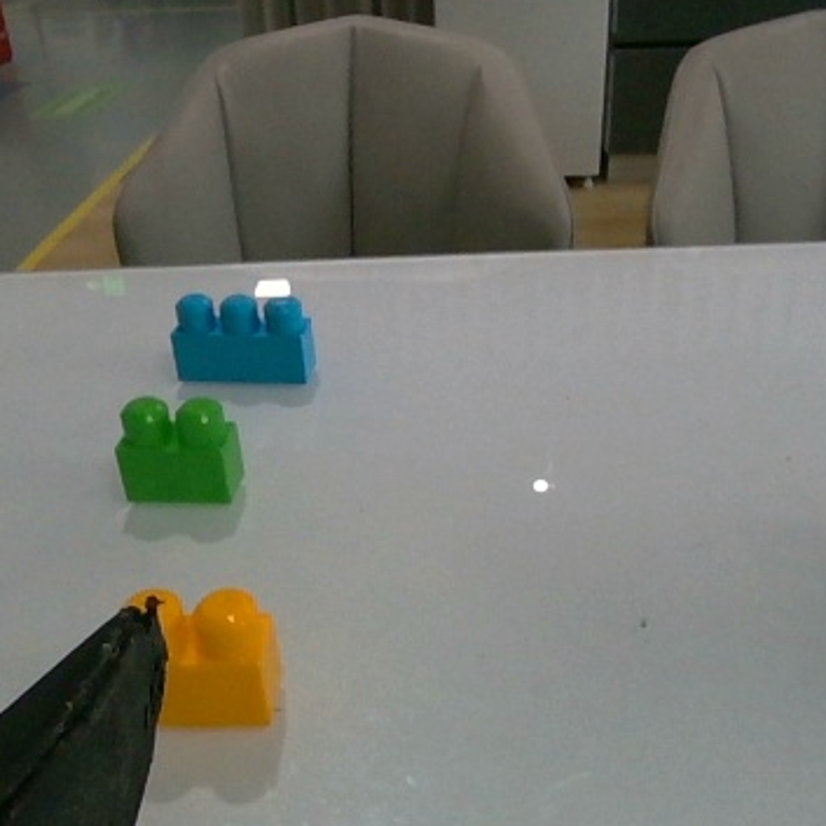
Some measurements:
Which way is the yellow block, left or right of the gripper jaws? Left
wrist camera: gripper needs up or down to point at the yellow block? Down
How far away along the pointing direction is the yellow block from the gripper fingertips in cm? Roughly 19.9 centimetres
